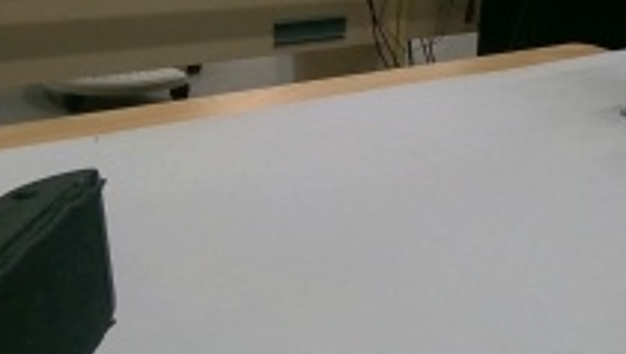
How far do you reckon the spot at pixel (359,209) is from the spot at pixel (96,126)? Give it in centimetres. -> 24.4 centimeters
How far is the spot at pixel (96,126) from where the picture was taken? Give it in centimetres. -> 49.6 centimeters
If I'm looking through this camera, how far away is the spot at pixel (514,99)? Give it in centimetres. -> 51.7 centimeters
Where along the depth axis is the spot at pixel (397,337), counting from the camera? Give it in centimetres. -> 25.6 centimeters
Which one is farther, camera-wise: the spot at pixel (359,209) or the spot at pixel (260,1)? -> the spot at pixel (260,1)
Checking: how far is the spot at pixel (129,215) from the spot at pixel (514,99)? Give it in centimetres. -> 32.4 centimeters
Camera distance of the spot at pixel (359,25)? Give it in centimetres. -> 171.7 centimeters
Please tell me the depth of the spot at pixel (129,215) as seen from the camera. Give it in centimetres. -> 33.9 centimeters
